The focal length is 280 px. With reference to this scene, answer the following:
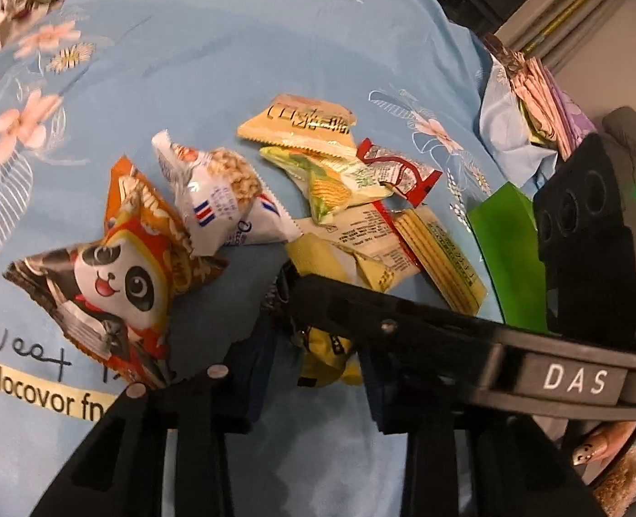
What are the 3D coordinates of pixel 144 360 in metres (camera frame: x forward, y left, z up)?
(0.084, 0.064, -0.038)

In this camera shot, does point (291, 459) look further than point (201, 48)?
No

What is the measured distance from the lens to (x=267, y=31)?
325 millimetres

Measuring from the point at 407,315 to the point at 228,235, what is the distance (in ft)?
0.268

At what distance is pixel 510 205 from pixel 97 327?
0.348m

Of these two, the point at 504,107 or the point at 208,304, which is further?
the point at 504,107

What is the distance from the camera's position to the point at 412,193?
0.218 metres

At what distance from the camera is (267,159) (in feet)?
0.654

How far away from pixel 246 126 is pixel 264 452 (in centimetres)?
20.4

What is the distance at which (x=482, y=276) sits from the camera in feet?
0.867

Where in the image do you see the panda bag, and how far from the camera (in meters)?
(114, 289), 0.075 meters

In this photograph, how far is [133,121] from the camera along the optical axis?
0.158 m

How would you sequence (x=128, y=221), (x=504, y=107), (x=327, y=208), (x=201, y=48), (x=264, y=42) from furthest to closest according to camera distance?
(x=504, y=107)
(x=264, y=42)
(x=201, y=48)
(x=327, y=208)
(x=128, y=221)

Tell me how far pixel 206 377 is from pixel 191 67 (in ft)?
0.919

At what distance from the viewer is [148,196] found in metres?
0.106

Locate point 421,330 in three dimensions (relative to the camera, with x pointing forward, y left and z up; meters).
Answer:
(0.071, -0.028, -0.020)

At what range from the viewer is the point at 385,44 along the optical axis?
0.421m

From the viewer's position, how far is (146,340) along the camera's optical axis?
0.084 m
